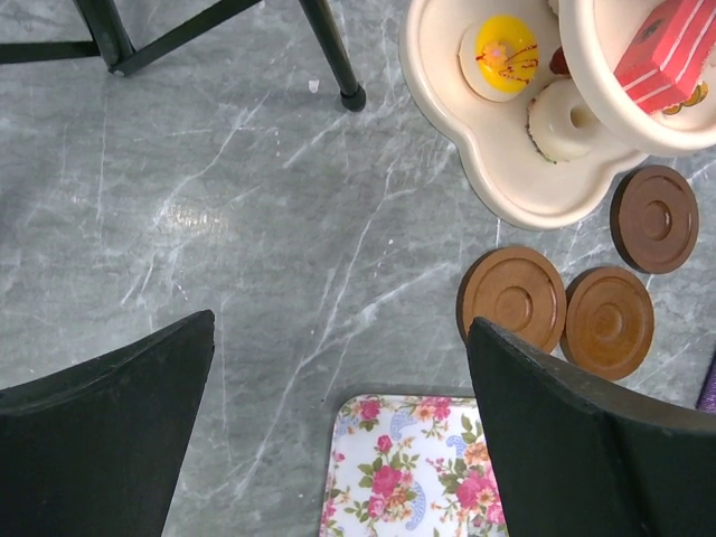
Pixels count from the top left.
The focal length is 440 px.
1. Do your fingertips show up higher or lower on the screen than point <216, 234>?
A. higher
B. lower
B
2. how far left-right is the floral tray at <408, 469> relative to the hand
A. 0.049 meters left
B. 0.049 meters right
B
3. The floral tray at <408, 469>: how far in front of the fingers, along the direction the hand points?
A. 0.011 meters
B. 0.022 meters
B
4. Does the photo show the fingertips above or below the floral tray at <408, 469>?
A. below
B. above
B
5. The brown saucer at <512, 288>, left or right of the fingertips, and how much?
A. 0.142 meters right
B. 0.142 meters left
A
